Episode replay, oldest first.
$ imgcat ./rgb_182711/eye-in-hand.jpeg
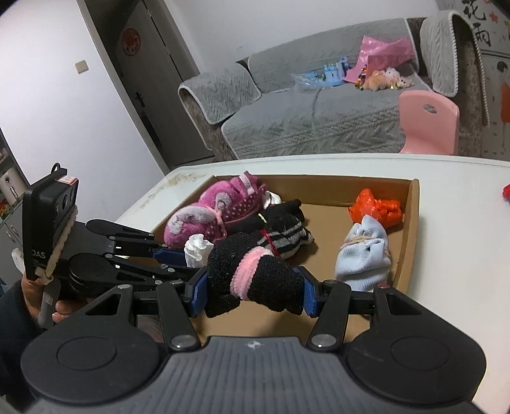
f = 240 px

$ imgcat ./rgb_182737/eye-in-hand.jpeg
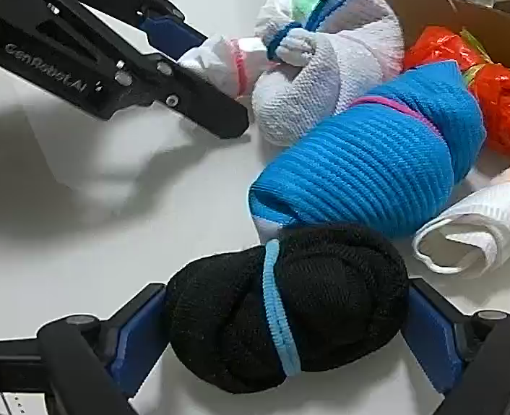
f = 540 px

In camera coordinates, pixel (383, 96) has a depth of 18 cm.
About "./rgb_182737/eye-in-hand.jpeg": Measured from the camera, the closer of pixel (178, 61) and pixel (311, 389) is pixel (311, 389).
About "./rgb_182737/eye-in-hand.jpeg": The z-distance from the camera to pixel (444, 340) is 10 cm.
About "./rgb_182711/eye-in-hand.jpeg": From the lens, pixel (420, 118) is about 56 cm away.
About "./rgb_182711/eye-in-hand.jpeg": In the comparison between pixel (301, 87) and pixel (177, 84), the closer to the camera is pixel (301, 87).
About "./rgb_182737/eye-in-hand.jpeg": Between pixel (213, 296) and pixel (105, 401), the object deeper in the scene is pixel (213, 296).
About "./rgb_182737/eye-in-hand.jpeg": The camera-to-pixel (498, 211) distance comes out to 15 cm.
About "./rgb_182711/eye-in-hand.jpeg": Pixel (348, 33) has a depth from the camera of 102 cm.
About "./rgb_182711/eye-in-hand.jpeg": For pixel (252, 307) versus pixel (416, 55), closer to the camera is pixel (252, 307).
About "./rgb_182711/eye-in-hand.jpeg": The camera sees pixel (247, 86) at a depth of 148 cm.
